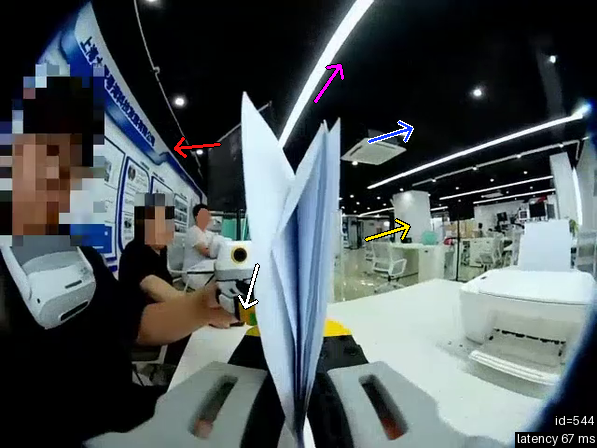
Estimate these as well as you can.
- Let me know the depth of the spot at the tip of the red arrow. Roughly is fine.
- 2.9 metres
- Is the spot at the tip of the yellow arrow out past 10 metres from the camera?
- No
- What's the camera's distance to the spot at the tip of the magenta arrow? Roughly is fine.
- 1.7 metres
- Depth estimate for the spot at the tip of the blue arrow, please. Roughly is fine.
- 2.7 metres
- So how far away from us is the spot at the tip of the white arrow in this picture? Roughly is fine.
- 0.2 metres
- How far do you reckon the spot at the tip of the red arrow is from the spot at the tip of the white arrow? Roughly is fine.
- 3.8 metres
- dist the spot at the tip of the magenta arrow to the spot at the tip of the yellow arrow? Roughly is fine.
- 4.8 metres
